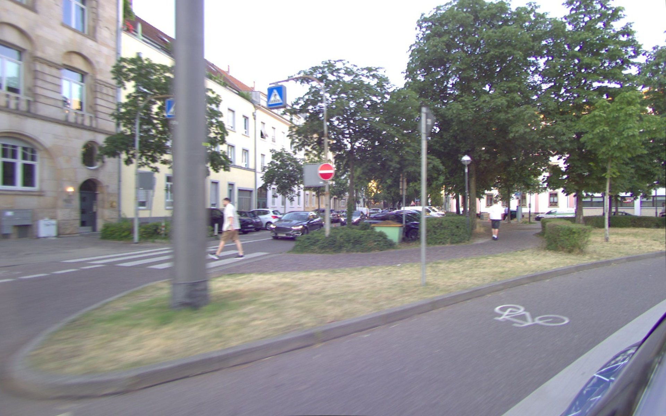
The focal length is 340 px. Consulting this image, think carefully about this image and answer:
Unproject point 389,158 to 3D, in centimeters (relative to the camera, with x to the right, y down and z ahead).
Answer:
(230, -163, 1295)

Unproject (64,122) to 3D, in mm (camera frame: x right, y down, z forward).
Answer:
(-13227, -3935, 17247)

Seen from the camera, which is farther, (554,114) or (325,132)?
(554,114)

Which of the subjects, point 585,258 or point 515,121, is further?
point 515,121

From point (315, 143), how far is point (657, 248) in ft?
41.6

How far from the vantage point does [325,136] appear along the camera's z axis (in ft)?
51.1

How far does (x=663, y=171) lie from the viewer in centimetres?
1982

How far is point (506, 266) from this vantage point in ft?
25.8

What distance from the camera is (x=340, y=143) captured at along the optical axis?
14.0m

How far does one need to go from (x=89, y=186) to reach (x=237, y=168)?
13.4 meters

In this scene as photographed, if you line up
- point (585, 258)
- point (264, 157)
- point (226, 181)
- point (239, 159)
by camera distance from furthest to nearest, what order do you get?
point (264, 157) > point (239, 159) > point (226, 181) > point (585, 258)

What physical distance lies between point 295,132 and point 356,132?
3675mm

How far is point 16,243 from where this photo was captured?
14258 mm

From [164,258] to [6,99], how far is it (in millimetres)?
12276

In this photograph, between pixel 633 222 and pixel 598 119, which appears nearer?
pixel 598 119

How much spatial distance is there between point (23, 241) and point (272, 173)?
52.5 feet

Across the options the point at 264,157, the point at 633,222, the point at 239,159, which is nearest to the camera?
the point at 633,222

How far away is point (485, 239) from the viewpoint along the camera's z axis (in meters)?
14.9

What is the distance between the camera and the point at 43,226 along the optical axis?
53.1 feet

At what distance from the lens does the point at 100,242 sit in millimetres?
15269

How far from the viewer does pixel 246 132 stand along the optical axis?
34360 millimetres

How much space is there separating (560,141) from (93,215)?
25.5 m

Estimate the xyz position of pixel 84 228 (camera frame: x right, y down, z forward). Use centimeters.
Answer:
(-1334, 131, 1885)
